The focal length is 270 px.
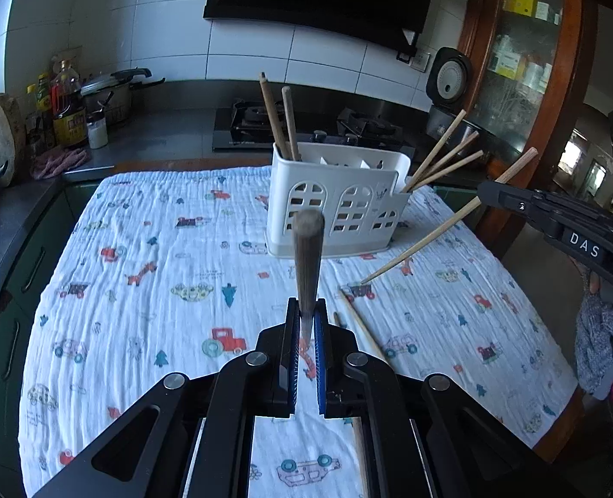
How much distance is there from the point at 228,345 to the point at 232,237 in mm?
172

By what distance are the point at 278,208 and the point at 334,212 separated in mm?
70

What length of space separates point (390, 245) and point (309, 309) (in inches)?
13.64

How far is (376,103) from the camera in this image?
109.2 cm

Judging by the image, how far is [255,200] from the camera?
18.04 inches

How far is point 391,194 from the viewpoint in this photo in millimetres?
332

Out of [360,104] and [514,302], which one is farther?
[360,104]

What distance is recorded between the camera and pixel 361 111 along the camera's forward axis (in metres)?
1.101

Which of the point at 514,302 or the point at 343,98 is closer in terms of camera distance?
the point at 514,302

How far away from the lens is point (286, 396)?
2.78 inches

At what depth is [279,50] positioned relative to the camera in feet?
2.776

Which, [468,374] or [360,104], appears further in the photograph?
[360,104]

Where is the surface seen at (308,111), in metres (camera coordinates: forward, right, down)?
(1.048, 0.008, -0.597)

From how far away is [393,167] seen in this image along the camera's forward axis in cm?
37.2

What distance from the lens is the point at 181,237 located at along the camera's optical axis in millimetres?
359

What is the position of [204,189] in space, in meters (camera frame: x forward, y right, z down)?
(0.456, -0.187, -0.108)

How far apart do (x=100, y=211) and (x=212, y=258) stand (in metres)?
0.253
